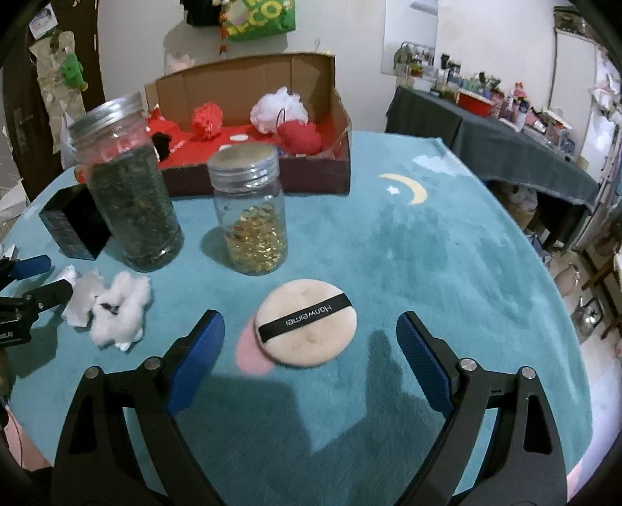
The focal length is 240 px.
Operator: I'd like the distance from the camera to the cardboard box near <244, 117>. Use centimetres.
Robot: 39.7
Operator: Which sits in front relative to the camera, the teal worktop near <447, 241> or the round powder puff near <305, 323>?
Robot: round powder puff
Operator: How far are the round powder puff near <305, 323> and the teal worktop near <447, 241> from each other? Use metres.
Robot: 0.144
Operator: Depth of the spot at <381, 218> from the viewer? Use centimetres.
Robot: 20.4
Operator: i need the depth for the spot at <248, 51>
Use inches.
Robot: 35.0
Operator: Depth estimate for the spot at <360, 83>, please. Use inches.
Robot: 39.8
